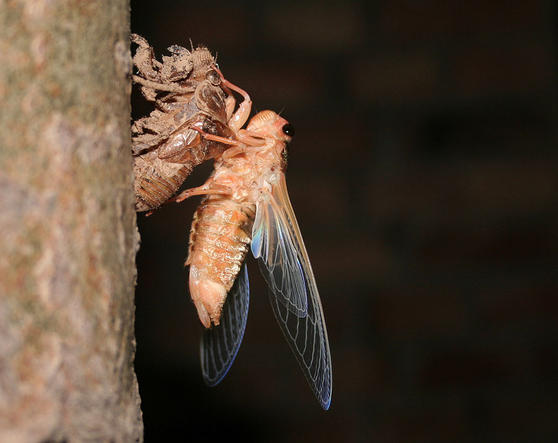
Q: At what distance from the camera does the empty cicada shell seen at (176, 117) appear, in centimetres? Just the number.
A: 13.7
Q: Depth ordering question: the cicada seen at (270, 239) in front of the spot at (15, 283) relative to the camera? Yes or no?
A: No.
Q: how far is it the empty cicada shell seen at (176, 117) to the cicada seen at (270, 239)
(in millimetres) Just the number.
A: 36
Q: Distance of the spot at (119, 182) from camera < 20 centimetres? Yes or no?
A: Yes.
